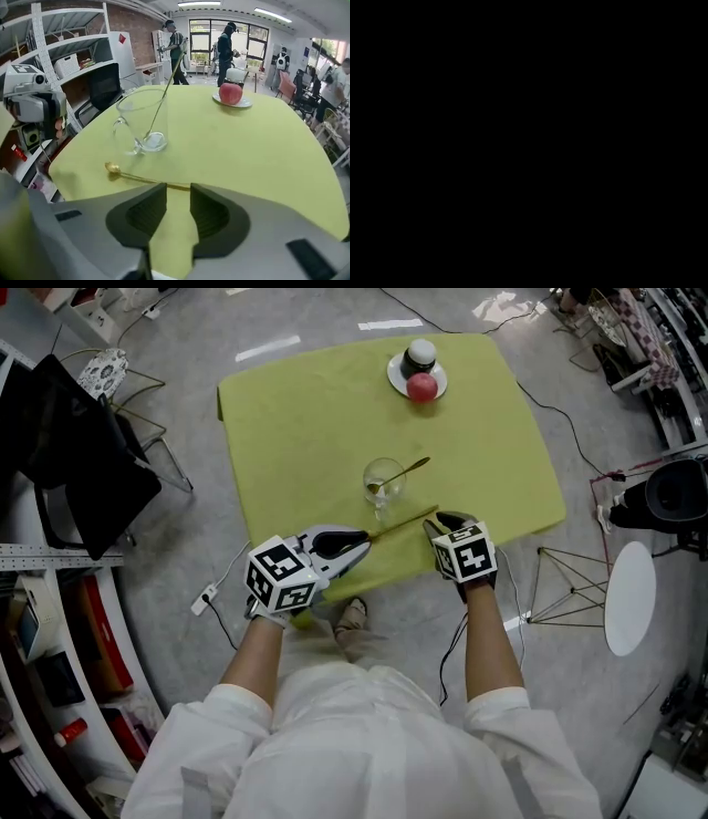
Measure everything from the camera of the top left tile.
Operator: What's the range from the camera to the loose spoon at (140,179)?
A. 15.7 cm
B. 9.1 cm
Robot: A.
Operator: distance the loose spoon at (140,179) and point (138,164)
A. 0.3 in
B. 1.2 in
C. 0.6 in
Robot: B.
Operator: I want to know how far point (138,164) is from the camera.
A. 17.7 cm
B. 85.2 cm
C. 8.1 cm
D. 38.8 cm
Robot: A.
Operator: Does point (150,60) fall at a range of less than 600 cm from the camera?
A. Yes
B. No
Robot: A.
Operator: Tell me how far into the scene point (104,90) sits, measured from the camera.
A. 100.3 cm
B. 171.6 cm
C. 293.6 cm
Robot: A.
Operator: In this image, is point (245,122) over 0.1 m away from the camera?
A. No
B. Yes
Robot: B.
